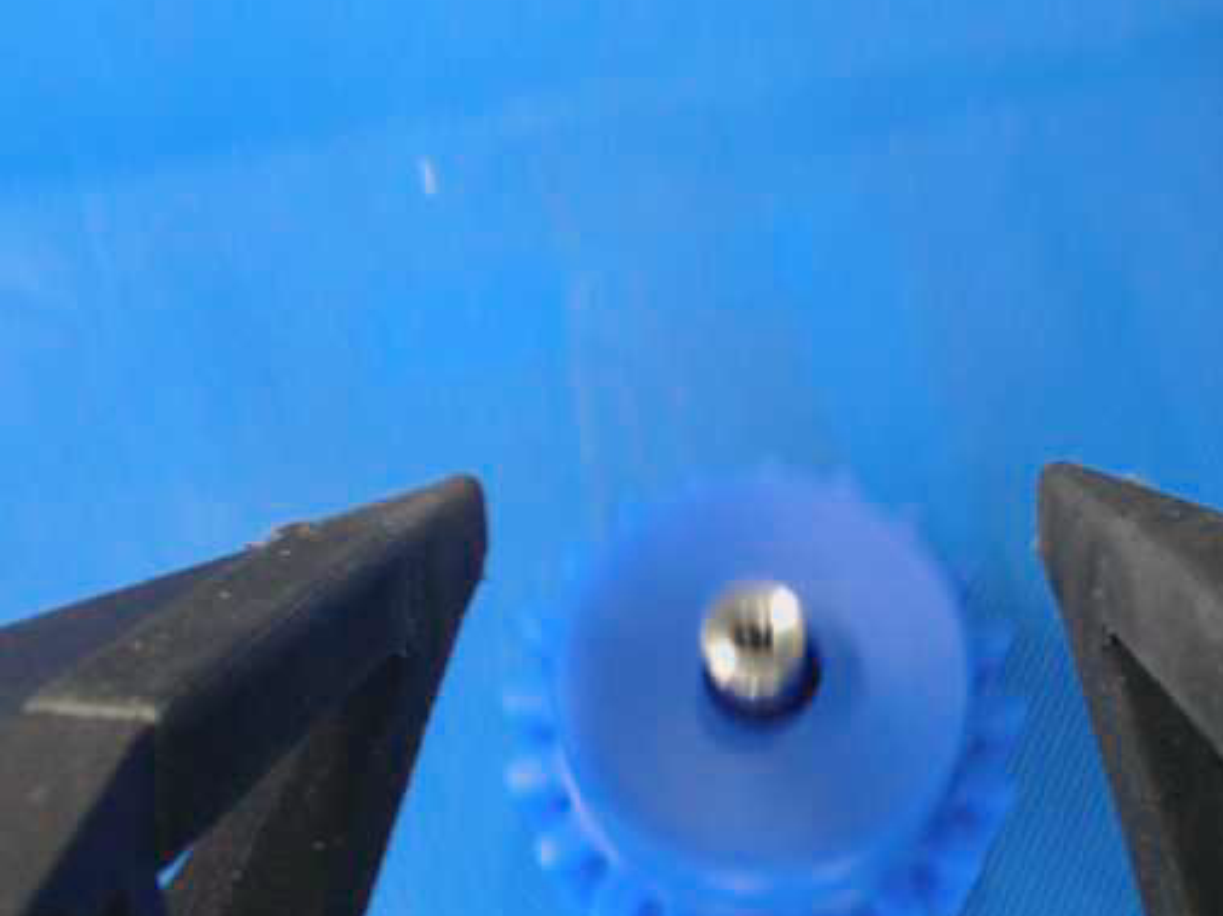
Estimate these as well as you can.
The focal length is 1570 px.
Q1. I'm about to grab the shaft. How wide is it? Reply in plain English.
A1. About 0.5 inches across.

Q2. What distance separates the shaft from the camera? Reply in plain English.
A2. Its depth is about 7.0 inches.

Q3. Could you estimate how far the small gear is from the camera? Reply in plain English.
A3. It's about 6.9 inches away.

